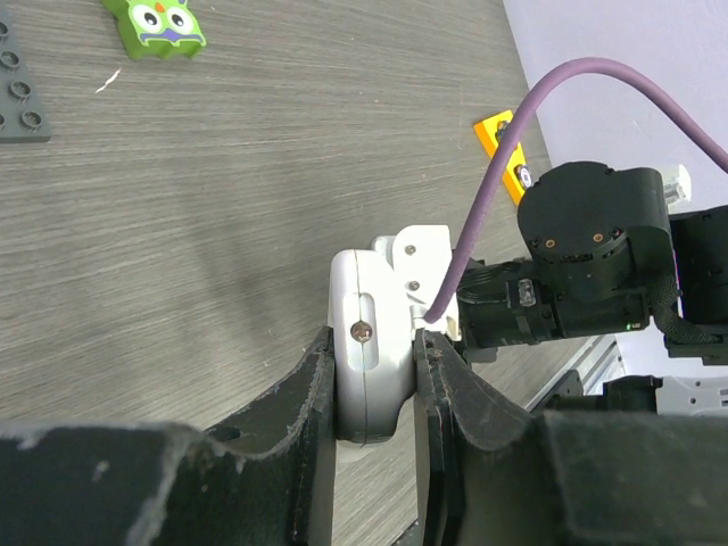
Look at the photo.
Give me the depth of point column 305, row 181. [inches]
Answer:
~16.0 in
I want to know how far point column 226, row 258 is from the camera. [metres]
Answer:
~0.339 m
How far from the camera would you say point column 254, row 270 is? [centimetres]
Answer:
~35.3 cm
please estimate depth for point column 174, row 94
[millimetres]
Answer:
~338 mm
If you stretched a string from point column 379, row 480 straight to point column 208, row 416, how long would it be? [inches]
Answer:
~6.2 in
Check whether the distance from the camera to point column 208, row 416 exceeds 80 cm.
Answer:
no
